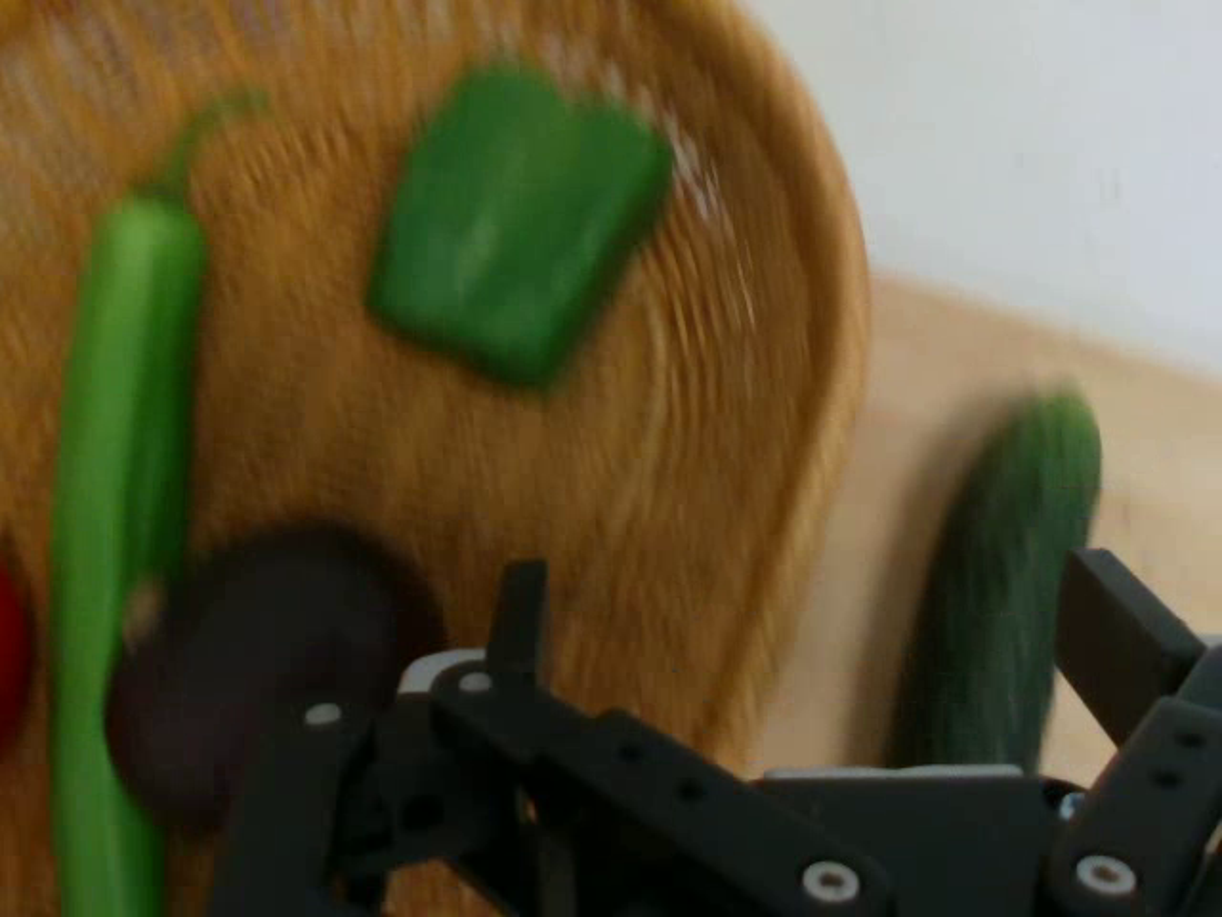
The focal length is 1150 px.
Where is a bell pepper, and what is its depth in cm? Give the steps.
Position in the image: (516, 222)
Edge pixels: (457, 359), (572, 99)
Span in the image = sqrt((572 - 457)^2 + (359 - 99)^2) = 284 px
Physical span ≈ 7.2 cm
Depth = focal length * physical span / span in the image = 1150 * 7.2 / 284 = 29.2 cm
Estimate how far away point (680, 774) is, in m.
0.111
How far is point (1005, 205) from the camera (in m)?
0.351
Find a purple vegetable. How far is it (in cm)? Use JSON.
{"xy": [247, 669], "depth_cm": 25.2}
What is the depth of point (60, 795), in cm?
29.7
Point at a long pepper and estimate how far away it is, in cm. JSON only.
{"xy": [113, 499], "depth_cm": 30.7}
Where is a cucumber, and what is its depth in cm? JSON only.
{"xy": [1001, 572], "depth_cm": 30.4}
